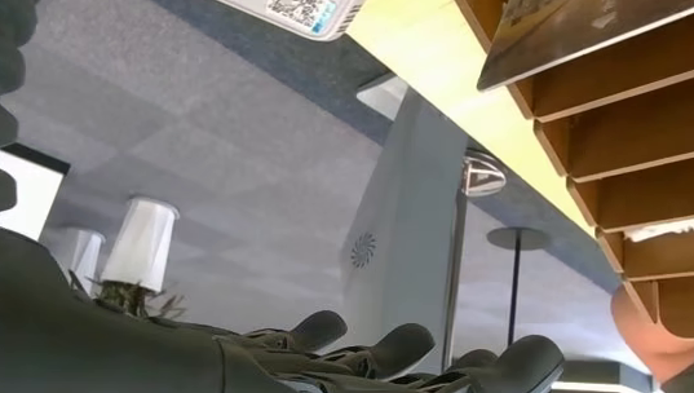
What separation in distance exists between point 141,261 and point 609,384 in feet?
14.022

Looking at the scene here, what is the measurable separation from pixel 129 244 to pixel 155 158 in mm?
578

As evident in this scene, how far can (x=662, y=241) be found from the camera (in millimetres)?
202

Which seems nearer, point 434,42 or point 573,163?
point 573,163

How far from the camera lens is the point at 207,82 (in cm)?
176.3

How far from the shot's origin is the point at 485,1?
0.170m

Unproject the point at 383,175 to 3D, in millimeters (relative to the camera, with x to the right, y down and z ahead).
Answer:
(95, -53, 1436)

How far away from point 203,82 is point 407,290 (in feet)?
3.085

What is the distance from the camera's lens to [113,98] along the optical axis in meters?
1.973

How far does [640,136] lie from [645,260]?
5.5cm

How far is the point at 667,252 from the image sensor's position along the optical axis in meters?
0.199

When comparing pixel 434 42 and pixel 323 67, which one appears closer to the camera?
pixel 434 42

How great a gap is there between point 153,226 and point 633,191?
2.812 m

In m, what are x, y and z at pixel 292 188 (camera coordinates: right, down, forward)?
(-0.228, -0.033, 2.415)

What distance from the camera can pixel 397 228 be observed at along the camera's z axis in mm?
1327

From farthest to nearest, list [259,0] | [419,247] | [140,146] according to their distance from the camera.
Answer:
[140,146] → [419,247] → [259,0]

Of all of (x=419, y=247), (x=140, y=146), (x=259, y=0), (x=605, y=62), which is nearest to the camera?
(x=605, y=62)

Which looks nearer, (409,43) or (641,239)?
(641,239)

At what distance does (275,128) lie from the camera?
1.961 m

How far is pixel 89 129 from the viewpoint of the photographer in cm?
222.4

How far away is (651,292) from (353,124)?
1652 mm

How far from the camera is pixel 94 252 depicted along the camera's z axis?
3.553m

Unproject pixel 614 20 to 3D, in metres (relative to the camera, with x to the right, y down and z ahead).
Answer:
(0.047, -0.031, 0.096)
